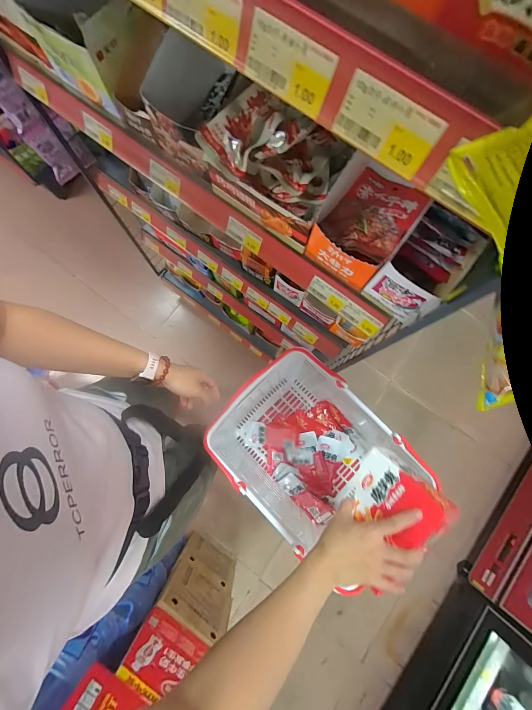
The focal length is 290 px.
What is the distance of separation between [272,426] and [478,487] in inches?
44.08

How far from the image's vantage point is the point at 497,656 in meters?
0.98

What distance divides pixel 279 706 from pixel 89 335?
166.0 centimetres

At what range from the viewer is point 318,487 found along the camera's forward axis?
2.503ft

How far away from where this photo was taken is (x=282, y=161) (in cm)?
34.0

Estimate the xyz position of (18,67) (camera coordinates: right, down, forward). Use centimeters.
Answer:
(-39.5, -45.8, 46.0)

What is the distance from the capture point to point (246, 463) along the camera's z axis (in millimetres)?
770

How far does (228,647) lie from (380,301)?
1.427ft

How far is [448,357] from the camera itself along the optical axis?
1278mm

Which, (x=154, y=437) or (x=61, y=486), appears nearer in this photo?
(x=61, y=486)

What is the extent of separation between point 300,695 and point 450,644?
24.99 inches

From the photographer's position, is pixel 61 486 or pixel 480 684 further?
pixel 480 684

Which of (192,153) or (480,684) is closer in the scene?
(192,153)

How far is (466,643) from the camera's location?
3.583 feet

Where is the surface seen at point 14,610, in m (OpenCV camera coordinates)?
(-0.141, 0.143, 0.162)

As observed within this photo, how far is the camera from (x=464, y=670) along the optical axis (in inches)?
40.57

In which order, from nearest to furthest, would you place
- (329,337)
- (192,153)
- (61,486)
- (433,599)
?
(61,486)
(192,153)
(329,337)
(433,599)

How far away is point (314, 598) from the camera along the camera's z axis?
35.6 centimetres

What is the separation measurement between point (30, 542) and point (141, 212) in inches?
28.53

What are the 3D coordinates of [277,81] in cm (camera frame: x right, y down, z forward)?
(0.8, -17.8, 18.8)

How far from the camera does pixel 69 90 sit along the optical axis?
1.450ft

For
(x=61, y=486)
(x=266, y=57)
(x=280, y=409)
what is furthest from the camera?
(x=280, y=409)

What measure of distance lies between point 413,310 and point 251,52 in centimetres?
28.5
